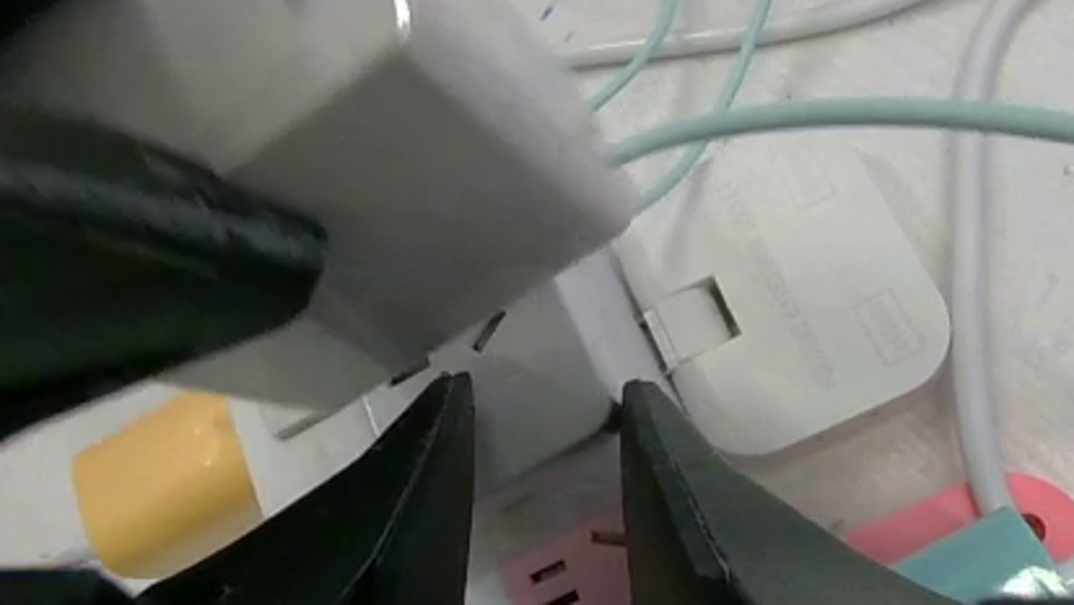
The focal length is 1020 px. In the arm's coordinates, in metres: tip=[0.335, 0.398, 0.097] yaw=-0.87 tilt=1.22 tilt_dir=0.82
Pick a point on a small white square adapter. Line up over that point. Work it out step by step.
Small white square adapter: at (297, 35)
Spot straight below the gripper: (555, 411)
Offset right in the image ≈ 0.001 m
Offset up in the image ≈ 0.019 m
Image right, in the arm's axes = (cos(yaw), sin(yaw)) = (cos(-0.87), sin(-0.87)) = (0.645, -0.764)
Image up, in the arm's axes = (-sin(yaw), cos(yaw)) = (0.764, 0.645)
Move = offset right × image right + offset up × image up = 0.001 × (0.645, -0.764) + 0.019 × (0.764, 0.645) = (0.015, 0.011) m
New position = tip + move = (0.335, 0.398) + (0.015, 0.011) = (0.350, 0.409) m
Distance to move = √(0.015² + 0.011²) = 0.019 m
Lined up before moving (within 0.02 m)? 0.019 < 0.02, so yes
